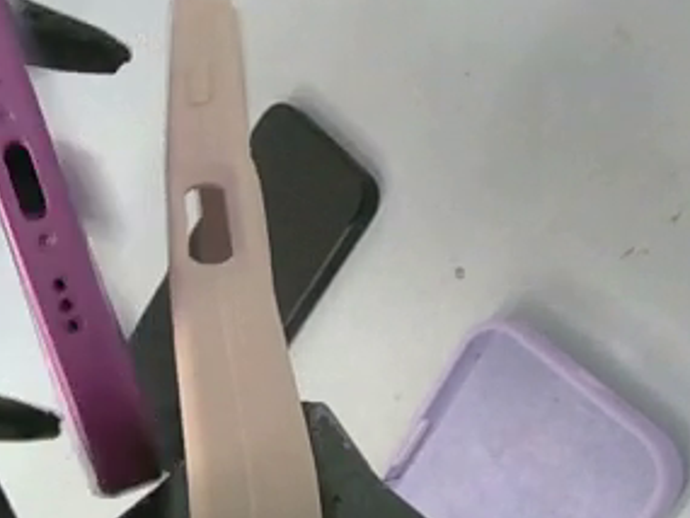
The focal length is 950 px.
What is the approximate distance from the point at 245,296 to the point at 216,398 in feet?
0.06

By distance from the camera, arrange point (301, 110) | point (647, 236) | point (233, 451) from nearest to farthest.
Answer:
point (233, 451) → point (647, 236) → point (301, 110)

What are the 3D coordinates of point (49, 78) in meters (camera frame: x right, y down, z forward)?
(-0.163, -0.099, 0.517)

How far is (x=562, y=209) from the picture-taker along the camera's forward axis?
29.1cm

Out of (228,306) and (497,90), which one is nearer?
(228,306)

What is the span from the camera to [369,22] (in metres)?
0.36

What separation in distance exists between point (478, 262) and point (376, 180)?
5.5 cm

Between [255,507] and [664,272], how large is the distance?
0.668 feet

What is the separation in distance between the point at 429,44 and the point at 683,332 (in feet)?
0.45

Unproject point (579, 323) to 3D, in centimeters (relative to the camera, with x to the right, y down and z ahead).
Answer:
(6.8, 1.9, 28.1)

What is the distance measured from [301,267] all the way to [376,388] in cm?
5.6

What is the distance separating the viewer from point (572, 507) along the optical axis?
27.1 centimetres

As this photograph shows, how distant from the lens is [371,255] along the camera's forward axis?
1.111 feet

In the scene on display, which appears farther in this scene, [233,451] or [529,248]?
[529,248]

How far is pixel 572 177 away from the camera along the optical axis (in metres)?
0.29

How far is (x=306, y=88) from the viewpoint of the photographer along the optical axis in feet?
1.23

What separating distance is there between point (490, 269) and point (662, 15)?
89 mm

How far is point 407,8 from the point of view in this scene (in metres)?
0.35

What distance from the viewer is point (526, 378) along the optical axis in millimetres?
289

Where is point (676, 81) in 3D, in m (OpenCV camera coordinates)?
(0.093, -0.050, 0.275)

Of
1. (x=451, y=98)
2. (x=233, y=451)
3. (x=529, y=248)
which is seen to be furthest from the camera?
(x=451, y=98)

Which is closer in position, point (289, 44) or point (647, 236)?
point (647, 236)

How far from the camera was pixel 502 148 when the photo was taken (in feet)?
1.02
